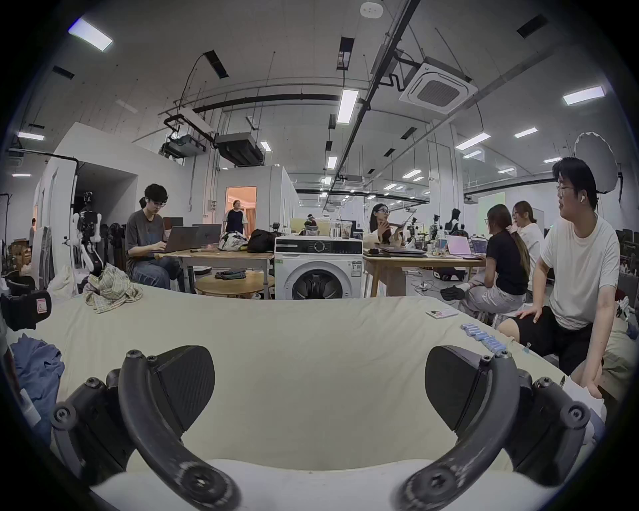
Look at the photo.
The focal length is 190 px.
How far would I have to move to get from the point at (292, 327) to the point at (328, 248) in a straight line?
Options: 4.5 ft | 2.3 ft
2.3 ft
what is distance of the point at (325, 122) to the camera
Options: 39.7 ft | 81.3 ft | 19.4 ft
19.4 ft
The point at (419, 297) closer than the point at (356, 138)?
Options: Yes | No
Yes
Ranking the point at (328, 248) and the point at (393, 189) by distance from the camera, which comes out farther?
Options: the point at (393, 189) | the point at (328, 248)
the point at (393, 189)
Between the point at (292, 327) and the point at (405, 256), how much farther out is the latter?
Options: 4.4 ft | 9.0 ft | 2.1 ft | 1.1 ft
2.1 ft
